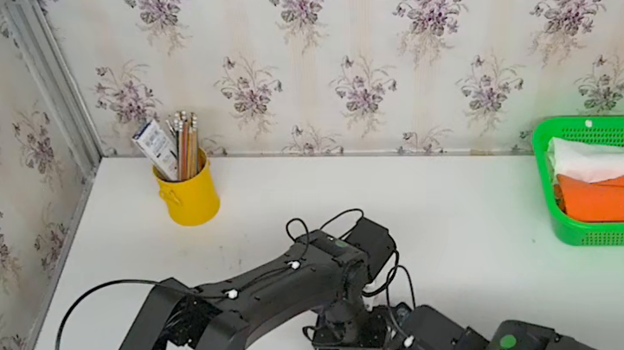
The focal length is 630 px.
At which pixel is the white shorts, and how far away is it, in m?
(591, 164), 1.124 m
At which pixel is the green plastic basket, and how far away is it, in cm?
(580, 232), 103.8 cm
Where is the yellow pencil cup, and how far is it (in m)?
(194, 201), 1.062 m
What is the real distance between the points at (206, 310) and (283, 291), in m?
0.083
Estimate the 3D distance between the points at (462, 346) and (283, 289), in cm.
18.5
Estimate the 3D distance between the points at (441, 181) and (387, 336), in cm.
45.6
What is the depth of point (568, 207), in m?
1.041
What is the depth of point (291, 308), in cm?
62.9
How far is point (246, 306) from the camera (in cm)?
55.6
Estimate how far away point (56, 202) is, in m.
1.128
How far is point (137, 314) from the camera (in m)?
0.537
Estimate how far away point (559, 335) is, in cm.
57.2
